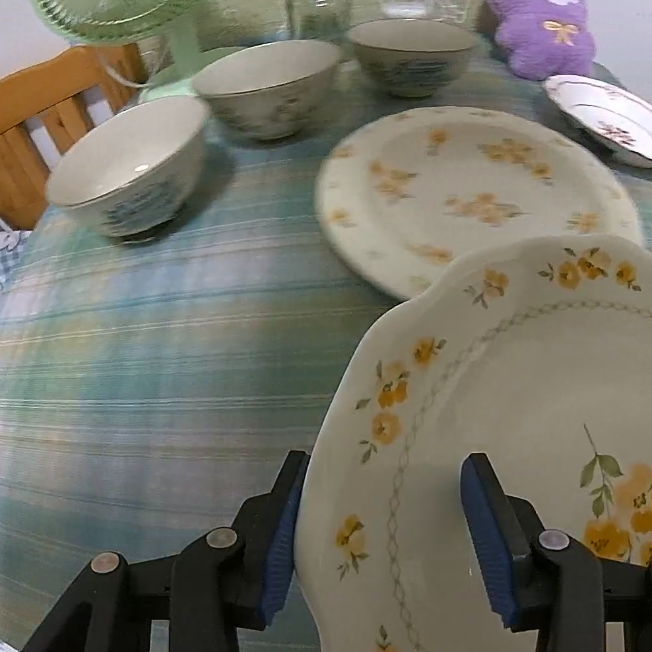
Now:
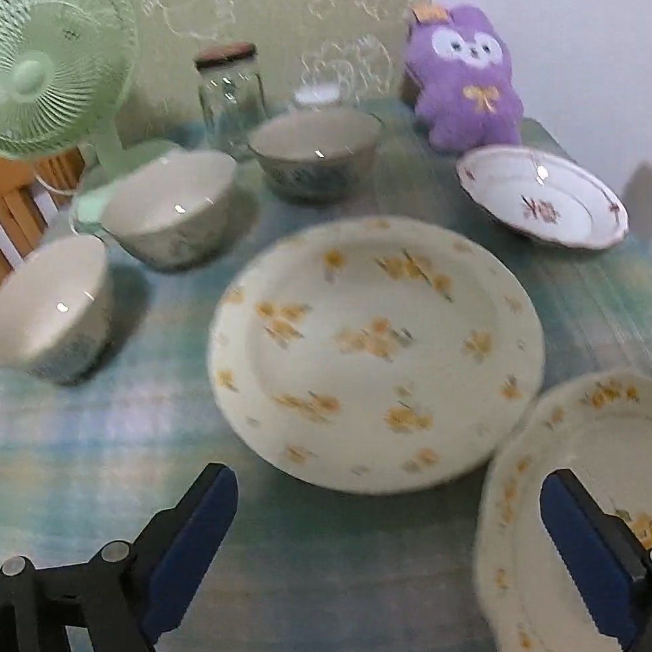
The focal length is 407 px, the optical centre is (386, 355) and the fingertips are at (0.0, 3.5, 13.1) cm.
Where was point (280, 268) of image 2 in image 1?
[388, 135]
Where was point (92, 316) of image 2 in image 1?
[185, 160]
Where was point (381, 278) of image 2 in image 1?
[483, 160]
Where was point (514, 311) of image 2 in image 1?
[615, 198]
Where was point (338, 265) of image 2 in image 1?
[442, 143]
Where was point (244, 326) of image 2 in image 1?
[356, 176]
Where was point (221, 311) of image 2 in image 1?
[329, 164]
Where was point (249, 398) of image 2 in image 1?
[366, 234]
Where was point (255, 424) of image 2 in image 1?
[373, 256]
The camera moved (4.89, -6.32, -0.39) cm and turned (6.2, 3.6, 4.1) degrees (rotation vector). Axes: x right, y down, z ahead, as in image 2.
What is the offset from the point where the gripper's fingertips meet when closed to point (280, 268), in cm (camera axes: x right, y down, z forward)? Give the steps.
In image 1: (388, 135)
Lens distortion: too large to triangulate
Depth by eye: about 27.3 cm
Right of the camera: about -7.4 cm
Down from the camera: about -6.1 cm
From the fingertips = (right, down, depth) - fingertips = (-7.4, -6.1, 27.3) - (0.0, 3.5, 13.1) = (-7.4, -9.6, 14.2) cm
If I closed now, would that point be between the fingertips? no
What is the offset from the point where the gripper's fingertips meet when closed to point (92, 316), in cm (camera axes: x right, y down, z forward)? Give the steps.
In image 1: (185, 160)
Lens distortion: too large to triangulate
Depth by eye: about 21.4 cm
Right of the camera: about -19.2 cm
Down from the camera: about -2.6 cm
From the fingertips = (right, down, depth) - fingertips = (-19.2, -2.6, 21.4) - (0.0, 3.5, 13.1) = (-19.2, -6.1, 8.3) cm
If I closed now, would that point be between the fingertips? no
